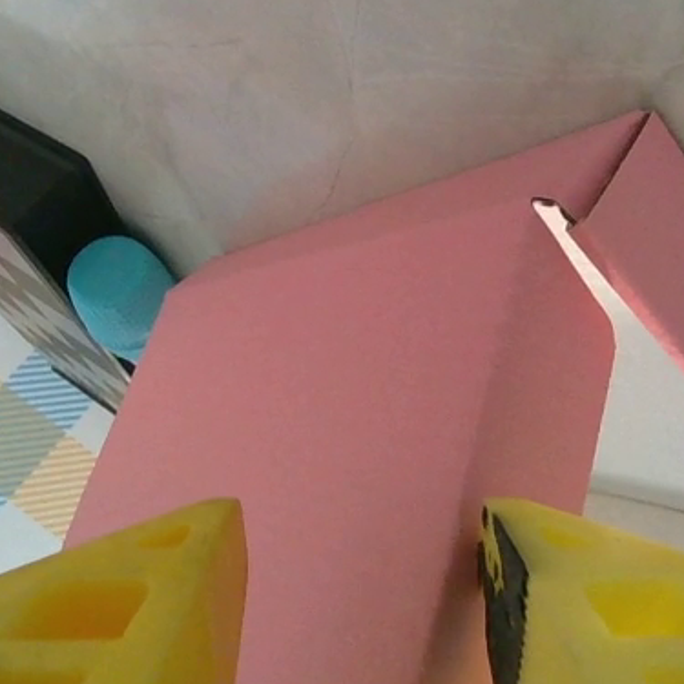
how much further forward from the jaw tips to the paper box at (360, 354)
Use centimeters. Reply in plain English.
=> Approximately 5.4 centimetres.
